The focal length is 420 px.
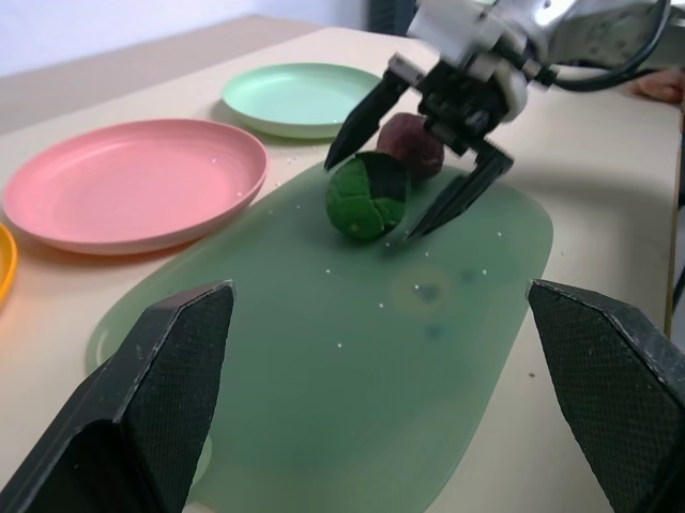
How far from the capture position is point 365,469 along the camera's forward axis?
178 mm

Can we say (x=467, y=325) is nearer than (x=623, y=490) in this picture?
No

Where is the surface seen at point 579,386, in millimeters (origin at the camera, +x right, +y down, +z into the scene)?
(45, 24, 80)

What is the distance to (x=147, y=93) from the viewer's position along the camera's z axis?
53.2 cm

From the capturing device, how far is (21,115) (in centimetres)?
47.2

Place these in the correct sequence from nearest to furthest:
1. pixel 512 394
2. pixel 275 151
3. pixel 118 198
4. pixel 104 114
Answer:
1. pixel 512 394
2. pixel 118 198
3. pixel 275 151
4. pixel 104 114

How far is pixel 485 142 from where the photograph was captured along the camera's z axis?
0.896ft

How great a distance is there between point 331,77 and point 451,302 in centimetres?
39.5

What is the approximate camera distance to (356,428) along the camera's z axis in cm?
19.2

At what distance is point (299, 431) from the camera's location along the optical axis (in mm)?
190

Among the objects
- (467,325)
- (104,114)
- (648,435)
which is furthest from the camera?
(104,114)

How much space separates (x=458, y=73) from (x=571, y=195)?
0.161 meters

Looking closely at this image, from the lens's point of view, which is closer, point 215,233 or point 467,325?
point 467,325

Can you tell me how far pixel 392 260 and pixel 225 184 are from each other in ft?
0.529

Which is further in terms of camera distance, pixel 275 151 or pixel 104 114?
pixel 104 114

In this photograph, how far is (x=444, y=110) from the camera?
10.98 inches

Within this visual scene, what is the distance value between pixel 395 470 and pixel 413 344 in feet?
0.228

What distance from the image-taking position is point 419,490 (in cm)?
17.3

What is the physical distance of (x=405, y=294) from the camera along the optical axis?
0.259m

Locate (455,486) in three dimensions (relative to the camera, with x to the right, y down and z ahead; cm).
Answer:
(4.7, 9.6, 17.5)

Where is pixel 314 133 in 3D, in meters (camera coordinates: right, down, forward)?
(-0.028, -0.122, 0.412)

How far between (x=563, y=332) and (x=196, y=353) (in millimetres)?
72

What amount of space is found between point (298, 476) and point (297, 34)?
0.790 metres
